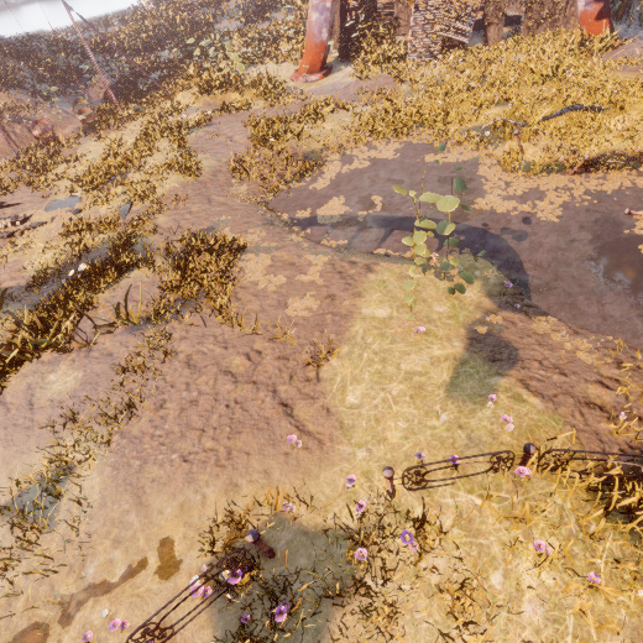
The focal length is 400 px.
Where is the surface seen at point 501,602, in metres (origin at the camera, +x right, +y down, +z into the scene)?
(2.08, 3.25, 4.21)

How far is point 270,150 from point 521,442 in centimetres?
1508

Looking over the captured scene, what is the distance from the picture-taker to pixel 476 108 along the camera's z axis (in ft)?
54.4

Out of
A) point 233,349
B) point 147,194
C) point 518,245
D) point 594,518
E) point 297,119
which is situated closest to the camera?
point 594,518

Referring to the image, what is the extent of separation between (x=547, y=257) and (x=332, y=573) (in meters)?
9.02

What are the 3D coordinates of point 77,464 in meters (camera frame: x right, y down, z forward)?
(-4.38, 2.61, 7.36)

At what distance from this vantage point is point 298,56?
26266 mm

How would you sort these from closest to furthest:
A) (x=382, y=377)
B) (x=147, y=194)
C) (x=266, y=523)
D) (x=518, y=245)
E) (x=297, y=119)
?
(x=266, y=523) < (x=382, y=377) < (x=518, y=245) < (x=147, y=194) < (x=297, y=119)

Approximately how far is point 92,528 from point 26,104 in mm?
31823

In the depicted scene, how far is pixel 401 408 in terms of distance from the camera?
23.1ft

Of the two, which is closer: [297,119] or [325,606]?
[325,606]

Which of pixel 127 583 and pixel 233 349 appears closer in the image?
pixel 127 583

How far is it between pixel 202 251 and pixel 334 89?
49.1ft

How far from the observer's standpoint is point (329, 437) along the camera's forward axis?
6.95 metres

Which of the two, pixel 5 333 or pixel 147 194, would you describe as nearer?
pixel 5 333

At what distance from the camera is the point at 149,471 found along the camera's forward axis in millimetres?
7299

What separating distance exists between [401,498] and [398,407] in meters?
1.68

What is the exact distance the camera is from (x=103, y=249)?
13636 mm

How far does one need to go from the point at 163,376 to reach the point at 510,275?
8605 mm

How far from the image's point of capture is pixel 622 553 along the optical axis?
14.5 ft

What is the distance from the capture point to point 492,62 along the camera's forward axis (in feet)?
67.3

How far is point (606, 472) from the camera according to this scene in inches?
213

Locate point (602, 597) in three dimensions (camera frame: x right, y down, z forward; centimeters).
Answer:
(324, 319, 413)
